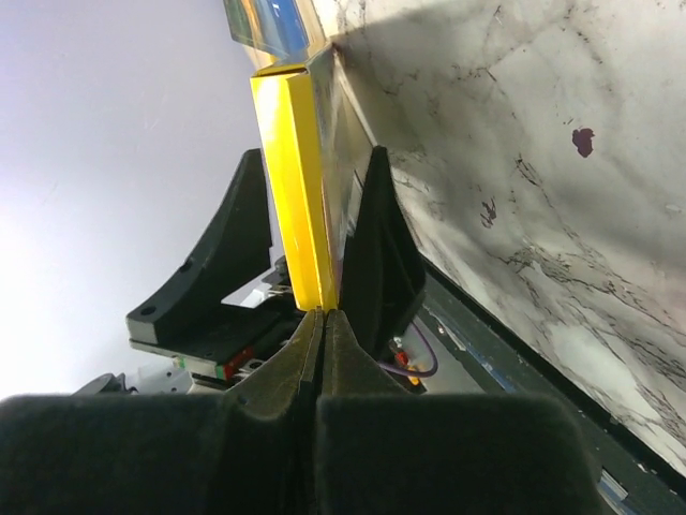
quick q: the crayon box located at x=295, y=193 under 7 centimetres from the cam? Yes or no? No.
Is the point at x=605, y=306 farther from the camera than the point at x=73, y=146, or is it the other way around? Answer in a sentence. When the point at x=605, y=306 and the point at x=73, y=146 are compared by camera distance, the farther is the point at x=73, y=146.
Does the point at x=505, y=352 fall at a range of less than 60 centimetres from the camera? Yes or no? Yes.
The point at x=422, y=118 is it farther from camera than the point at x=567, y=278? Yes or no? Yes.
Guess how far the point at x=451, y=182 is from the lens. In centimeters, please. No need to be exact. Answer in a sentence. The point at x=451, y=182 has a depth from the camera of 22 centimetres.
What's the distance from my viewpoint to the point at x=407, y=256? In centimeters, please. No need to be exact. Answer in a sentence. The camera sees the point at x=407, y=256 at a depth of 23 centimetres.
